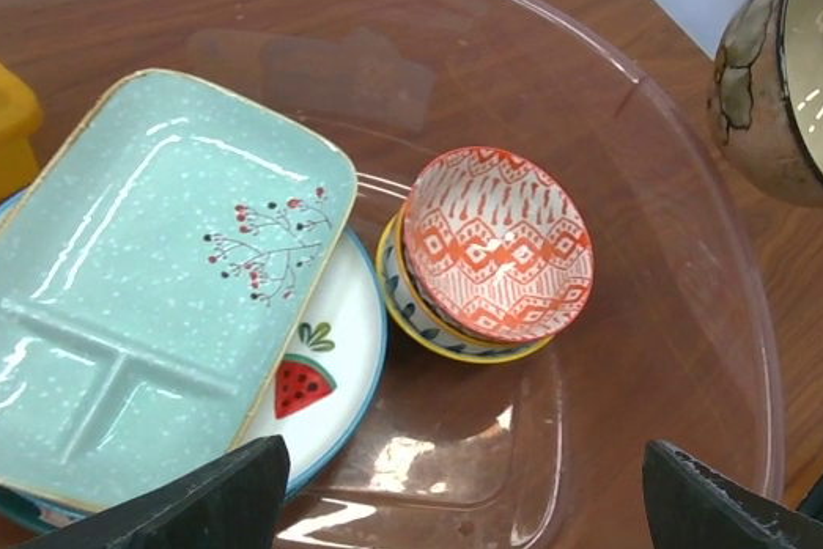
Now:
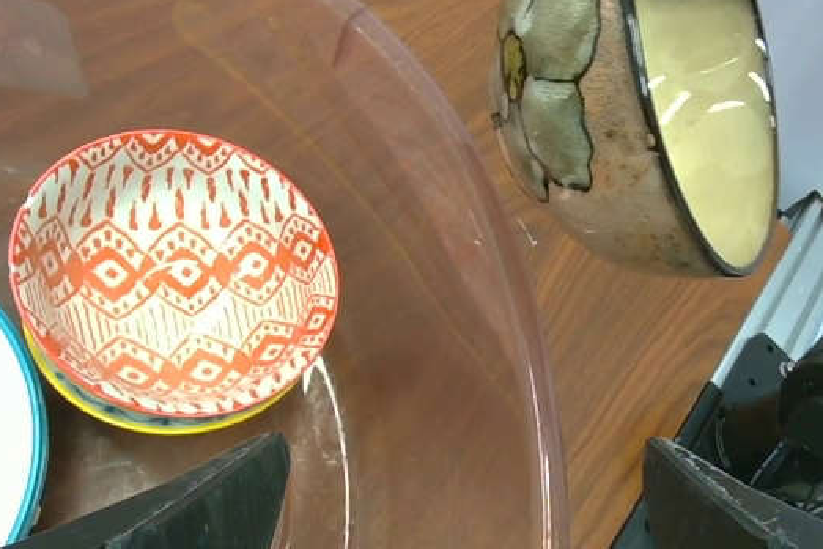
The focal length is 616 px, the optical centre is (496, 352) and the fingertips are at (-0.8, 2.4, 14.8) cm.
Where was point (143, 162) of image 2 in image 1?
[473, 169]
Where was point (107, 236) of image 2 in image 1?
[436, 219]
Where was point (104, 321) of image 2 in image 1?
[427, 275]
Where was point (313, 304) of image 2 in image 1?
[570, 283]
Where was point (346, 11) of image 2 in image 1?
[634, 77]
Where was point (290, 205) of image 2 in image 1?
[562, 211]
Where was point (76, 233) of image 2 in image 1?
[423, 212]
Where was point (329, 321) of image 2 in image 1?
[584, 295]
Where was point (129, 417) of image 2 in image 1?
[436, 341]
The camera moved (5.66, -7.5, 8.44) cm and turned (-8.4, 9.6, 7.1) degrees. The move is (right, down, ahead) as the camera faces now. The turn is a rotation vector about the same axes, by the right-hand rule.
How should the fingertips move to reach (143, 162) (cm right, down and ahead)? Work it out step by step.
Match in image 1: (473, 169)
Lens distortion: small
Without the rotation = (473, 169) rotated by (8.4, -9.6, -7.1) degrees = (333, 71)
Disparity in x = 333 − 143 = 190 px
Pixels from centre = 333 − 496 = -163 px
Depth = (focal length × move right − pixels from centre × move ahead) ÷ disparity = (616 × 5.66 − (-163) × 8.44) ÷ 190 = (3486.56 − (-1375.72)) ÷ 190 = 4862.28 ÷ 190 = 25.6 cm
Right of the camera ≈ -14.9 cm
Down from the camera ≈ -8.0 cm
From the fingertips = (right, down, depth) − fingertips = (-14.9, -8.0, 25.6) − (-0.8, 2.4, 14.8) = (-14.1, -10.4, 10.8) cm
Between the fingers? no
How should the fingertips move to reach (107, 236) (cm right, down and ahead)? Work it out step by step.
Match in image 1: (436, 219)
Lens distortion: small
Without the rotation = (436, 219) rotated by (8.4, -9.6, -7.1) degrees = (301, 130)
Disparity in x = 301 − 107 = 194 px
Pixels from centre = 301 − 496 = -195 px
Depth = (focal length × move right − pixels from centre × move ahead) ÷ disparity = (616 × 5.66 − (-195) × 8.44) ÷ 194 = (3486.56 − (-1645.8)) ÷ 194 = 5132.36 ÷ 194 = 26.5 cm
Right of the camera ≈ -17.0 cm
Down from the camera ≈ -5.1 cm
From the fingertips = (right, down, depth) − fingertips = (-17.0, -5.1, 26.5) − (-0.8, 2.4, 14.8) = (-16.2, -7.5, 11.7) cm
Between the fingers? no
